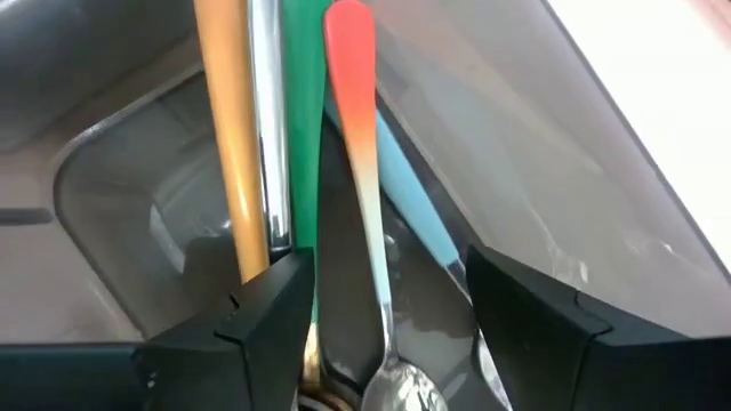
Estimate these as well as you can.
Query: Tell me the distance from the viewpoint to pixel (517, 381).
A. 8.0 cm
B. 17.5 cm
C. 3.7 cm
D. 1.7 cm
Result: A.
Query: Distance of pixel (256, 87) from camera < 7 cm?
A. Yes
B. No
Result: B.
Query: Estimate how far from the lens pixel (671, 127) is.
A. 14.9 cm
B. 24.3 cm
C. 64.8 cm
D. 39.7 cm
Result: A.
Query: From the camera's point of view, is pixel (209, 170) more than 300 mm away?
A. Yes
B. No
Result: B.
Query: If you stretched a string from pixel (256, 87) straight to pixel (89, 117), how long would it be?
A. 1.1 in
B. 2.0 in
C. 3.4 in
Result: C.
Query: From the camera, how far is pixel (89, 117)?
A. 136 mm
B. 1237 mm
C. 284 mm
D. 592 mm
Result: A.
